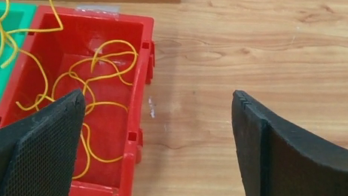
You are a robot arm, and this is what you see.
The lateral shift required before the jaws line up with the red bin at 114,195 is 4.2 centimeters left.
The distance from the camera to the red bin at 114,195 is 27.2 centimeters.
